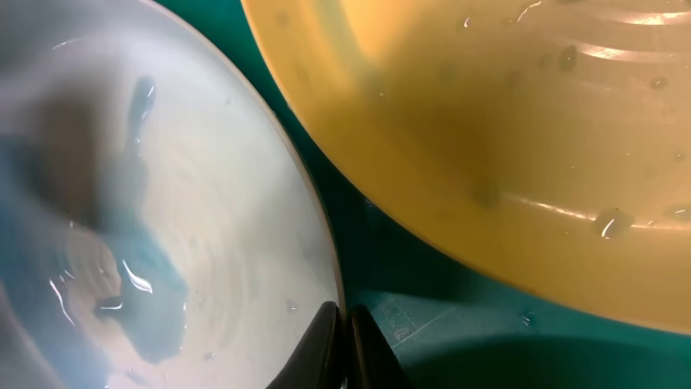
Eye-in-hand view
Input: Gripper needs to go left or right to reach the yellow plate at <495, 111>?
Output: Going by the photo, right.
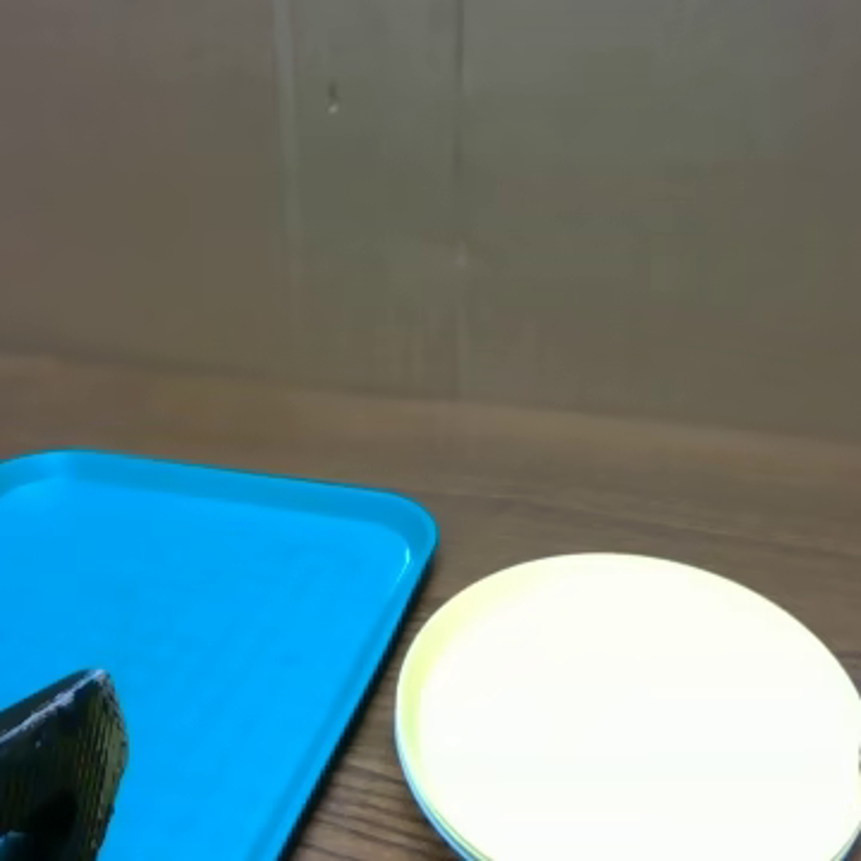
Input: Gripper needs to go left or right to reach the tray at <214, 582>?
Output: Going by the photo, left.
